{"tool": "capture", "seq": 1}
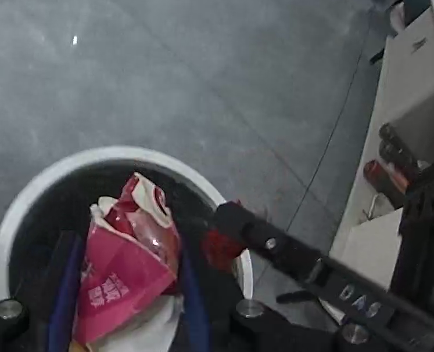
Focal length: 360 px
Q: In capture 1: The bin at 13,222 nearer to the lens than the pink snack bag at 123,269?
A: no
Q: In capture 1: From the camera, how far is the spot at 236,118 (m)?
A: 0.799
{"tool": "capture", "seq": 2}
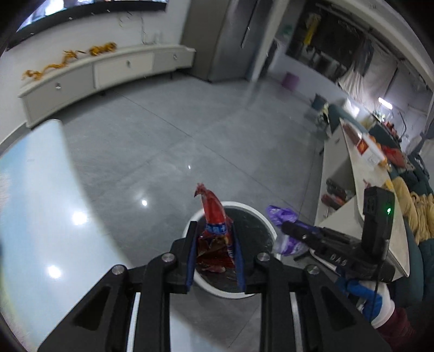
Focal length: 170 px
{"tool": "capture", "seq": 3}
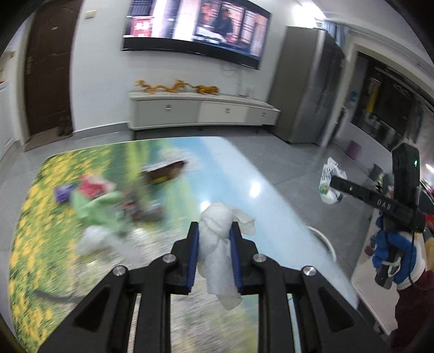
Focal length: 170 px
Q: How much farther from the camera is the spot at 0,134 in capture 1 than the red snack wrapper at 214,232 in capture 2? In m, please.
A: 0.400
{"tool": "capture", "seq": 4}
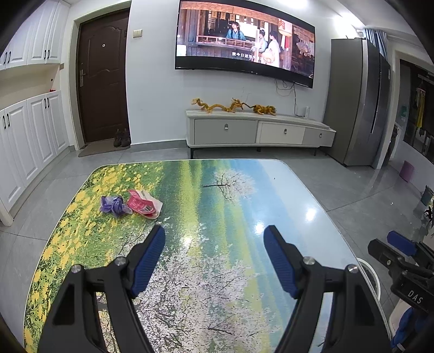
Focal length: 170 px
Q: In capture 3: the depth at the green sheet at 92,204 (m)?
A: 0.191
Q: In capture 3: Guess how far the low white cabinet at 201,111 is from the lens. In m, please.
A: 1.495
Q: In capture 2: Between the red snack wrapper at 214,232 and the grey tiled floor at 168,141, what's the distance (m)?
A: 0.895
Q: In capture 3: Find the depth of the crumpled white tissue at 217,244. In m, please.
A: 0.105
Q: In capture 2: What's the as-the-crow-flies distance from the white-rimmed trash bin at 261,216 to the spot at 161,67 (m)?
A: 1.669
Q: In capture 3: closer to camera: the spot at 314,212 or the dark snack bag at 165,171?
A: dark snack bag at 165,171
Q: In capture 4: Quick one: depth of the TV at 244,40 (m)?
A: 1.148
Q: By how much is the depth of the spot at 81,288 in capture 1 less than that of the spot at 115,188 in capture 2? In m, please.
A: 0.552
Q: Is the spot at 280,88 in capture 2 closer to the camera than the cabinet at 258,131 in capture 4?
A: no
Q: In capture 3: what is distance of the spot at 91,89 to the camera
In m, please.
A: 1.019
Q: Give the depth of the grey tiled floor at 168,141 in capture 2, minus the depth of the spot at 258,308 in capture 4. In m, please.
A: 0.758
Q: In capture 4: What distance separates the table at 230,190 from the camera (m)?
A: 0.361
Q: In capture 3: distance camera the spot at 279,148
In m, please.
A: 1.868
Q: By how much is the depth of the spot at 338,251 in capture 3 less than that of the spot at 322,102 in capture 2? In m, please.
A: 1.552
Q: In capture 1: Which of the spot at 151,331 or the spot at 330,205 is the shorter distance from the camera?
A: spot at 151,331
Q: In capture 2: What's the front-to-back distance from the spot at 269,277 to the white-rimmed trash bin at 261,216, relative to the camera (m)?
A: 0.361
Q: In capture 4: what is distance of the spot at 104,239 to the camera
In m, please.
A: 0.228
